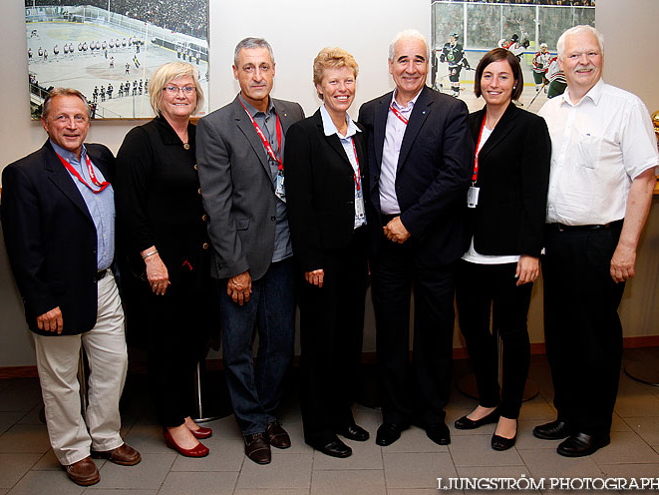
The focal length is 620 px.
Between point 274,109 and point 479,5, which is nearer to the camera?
point 274,109

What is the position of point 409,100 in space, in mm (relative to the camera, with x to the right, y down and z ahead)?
(374, -690, 2888)

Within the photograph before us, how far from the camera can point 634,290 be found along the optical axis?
4.35 metres

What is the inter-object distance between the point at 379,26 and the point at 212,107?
1143mm

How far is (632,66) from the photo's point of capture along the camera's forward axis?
4.05 m

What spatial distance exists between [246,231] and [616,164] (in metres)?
1.66

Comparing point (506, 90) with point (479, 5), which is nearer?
point (506, 90)

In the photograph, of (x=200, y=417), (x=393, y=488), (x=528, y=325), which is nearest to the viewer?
(x=393, y=488)

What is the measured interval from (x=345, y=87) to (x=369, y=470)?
1.69m

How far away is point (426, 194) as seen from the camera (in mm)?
2767

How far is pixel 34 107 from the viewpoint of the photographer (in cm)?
367

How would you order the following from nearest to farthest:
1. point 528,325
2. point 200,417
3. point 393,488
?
1. point 393,488
2. point 200,417
3. point 528,325

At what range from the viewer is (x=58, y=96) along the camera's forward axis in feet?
8.48

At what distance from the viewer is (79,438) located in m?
2.74

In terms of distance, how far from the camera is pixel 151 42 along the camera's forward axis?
363 cm

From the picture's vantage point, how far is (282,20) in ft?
12.3

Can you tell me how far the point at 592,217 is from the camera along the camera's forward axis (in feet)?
8.90

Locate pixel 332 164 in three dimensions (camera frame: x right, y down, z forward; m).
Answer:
(0.01, -0.37, 2.71)

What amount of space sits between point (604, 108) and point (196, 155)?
1.82m

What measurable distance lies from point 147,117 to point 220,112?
1.16m

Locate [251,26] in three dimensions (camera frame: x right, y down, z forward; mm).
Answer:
(-472, -1341, 3737)

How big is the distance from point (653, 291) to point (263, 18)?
10.7 ft
